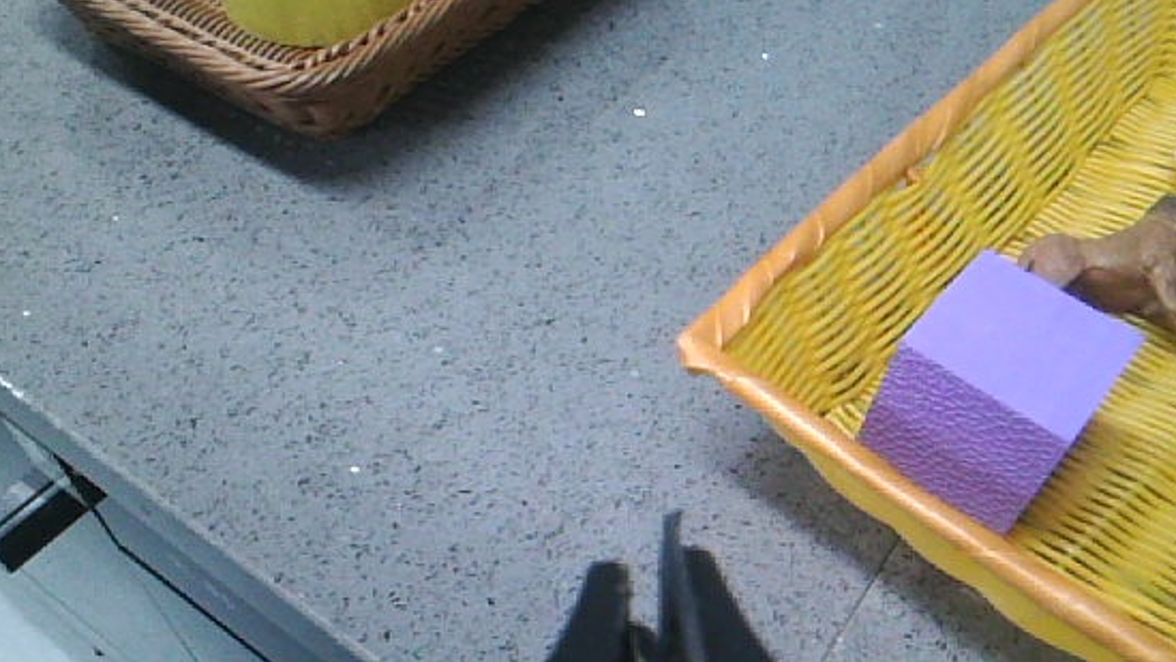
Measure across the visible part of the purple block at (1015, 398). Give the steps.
True size ≈ 5.8 cm
Edges: (912, 328), (1073, 438)
Size in pixels = sqrt((1073 - 912)^2 + (438 - 328)^2) = 195 px
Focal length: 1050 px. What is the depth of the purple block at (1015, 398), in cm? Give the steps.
Distance from the camera = focal length * true size / size in pixels = 1050 * 5.8 / 195 = 31.2 cm
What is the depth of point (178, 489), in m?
0.380
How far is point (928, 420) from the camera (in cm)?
34.5
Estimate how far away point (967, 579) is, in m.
0.321
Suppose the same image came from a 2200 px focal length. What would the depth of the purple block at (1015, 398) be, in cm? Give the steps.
Distance from the camera = focal length * true size / size in pixels = 2200 * 5.8 / 195 = 65.4 cm
